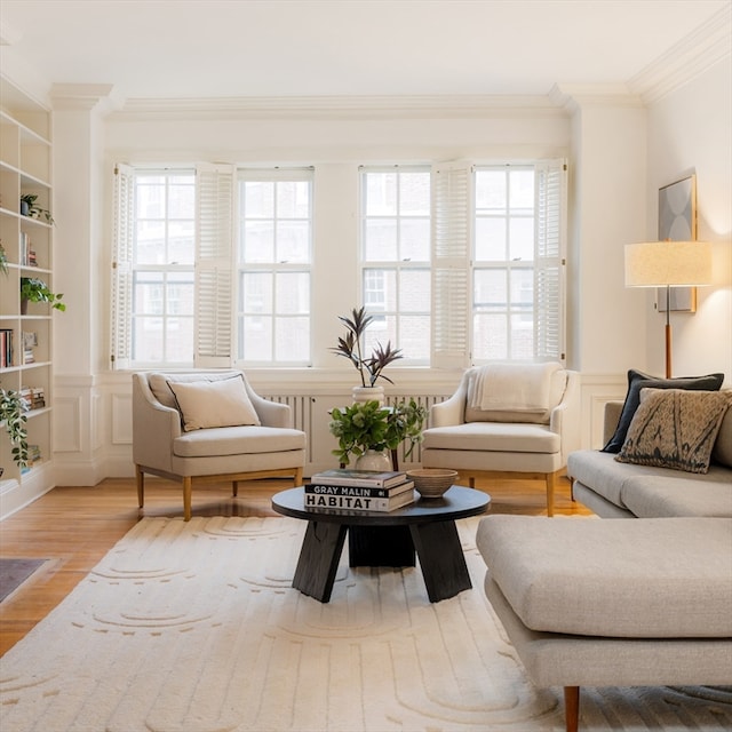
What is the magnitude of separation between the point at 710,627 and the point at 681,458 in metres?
1.73

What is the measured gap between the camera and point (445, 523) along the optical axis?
11.3 ft

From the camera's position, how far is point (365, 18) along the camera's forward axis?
14.8 ft

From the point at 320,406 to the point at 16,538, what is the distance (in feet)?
7.69

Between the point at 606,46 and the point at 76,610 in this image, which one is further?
the point at 606,46

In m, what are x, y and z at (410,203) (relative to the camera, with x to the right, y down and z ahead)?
(0.32, -1.19, 6.19)

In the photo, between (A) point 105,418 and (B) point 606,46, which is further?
(A) point 105,418

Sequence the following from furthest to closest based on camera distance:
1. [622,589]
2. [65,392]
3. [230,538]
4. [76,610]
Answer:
1. [65,392]
2. [230,538]
3. [76,610]
4. [622,589]

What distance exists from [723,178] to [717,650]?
323 centimetres

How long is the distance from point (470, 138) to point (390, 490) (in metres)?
3.51

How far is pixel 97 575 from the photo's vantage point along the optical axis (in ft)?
12.0

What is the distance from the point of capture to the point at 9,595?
134 inches

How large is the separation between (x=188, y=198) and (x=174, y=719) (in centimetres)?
455

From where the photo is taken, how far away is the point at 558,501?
17.5 feet

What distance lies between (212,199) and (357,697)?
4.35 meters

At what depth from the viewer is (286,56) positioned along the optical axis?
16.8ft

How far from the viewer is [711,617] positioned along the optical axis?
2.11 metres

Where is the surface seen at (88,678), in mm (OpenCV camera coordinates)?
(-839, 947, 2572)

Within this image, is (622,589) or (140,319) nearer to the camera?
(622,589)

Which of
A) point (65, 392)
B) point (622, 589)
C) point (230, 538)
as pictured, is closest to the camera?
point (622, 589)

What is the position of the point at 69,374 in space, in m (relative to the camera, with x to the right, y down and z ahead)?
(-2.02, 0.06, 5.78)

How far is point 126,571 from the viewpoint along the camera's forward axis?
3719mm

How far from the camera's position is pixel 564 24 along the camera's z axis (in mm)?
4594
